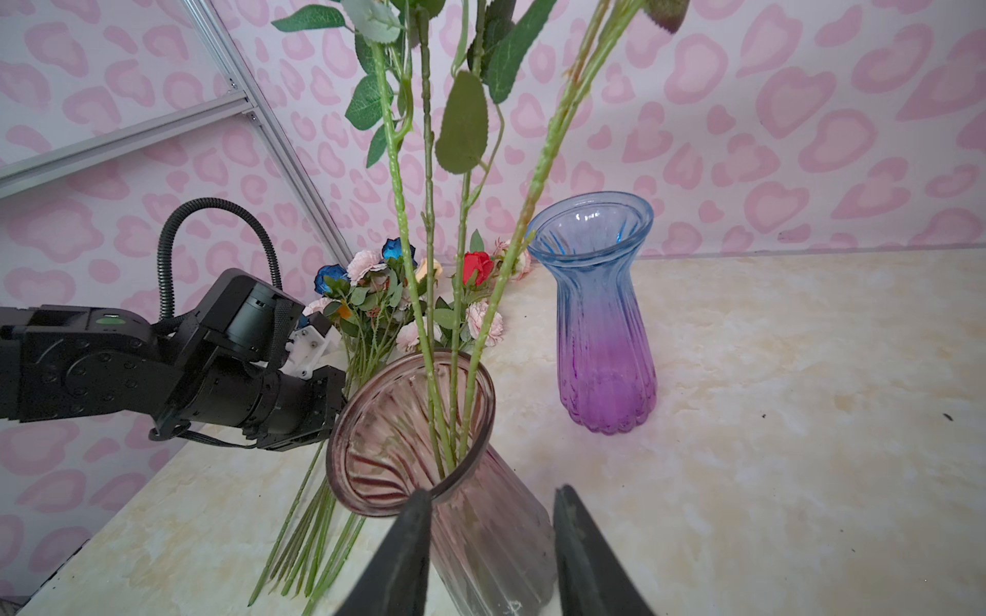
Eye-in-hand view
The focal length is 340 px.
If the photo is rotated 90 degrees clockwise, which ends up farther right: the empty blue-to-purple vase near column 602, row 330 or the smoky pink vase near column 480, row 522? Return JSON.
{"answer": "the empty blue-to-purple vase"}
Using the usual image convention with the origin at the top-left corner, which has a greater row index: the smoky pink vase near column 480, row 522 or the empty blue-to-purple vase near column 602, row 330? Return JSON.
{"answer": "the smoky pink vase"}
